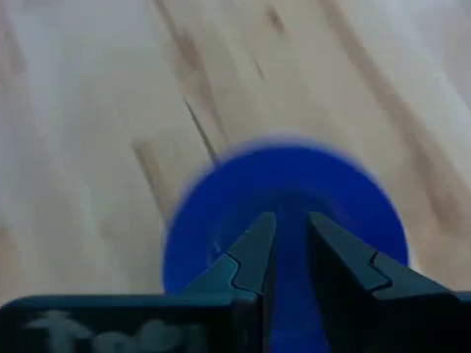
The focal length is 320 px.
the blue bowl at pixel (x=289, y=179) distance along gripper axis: 0.06 metres
